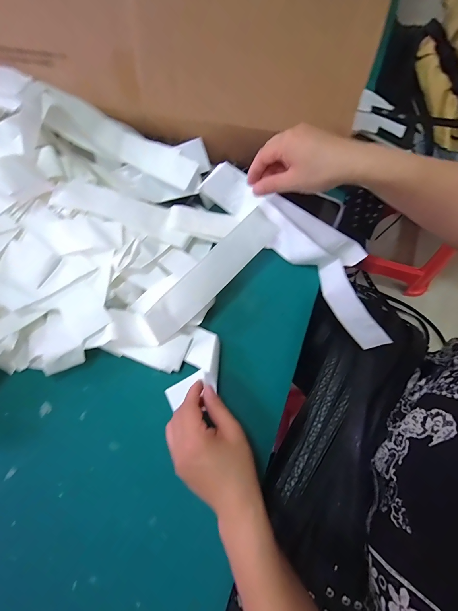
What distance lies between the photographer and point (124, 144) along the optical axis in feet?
1.474

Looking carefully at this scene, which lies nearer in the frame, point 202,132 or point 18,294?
point 18,294

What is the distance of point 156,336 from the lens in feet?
1.250

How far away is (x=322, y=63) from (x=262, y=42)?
76 millimetres

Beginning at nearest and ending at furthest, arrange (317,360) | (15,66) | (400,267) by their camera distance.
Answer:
(15,66) → (317,360) → (400,267)

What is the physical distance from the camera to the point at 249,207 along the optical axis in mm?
457

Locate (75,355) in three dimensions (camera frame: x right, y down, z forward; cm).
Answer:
(-18.6, 6.1, 37.6)

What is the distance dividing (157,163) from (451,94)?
2.162ft

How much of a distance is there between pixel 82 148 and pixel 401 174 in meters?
0.423

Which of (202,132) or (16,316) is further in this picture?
(202,132)

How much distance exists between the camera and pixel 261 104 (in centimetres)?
39.5

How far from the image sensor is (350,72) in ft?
1.148

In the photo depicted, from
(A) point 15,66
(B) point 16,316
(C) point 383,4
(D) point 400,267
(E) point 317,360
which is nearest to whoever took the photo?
(C) point 383,4

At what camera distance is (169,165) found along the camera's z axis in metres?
0.447

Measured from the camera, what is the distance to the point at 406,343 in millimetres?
511

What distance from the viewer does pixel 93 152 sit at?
1.493 feet

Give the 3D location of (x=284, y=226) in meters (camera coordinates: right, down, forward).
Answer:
(0.076, -0.110, 0.430)

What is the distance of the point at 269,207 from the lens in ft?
1.442

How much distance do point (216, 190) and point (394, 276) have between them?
949mm

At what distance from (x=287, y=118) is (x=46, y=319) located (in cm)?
39.5

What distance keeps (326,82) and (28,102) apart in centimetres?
38.3

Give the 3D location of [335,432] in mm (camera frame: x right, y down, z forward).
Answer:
(149, 177, 435)
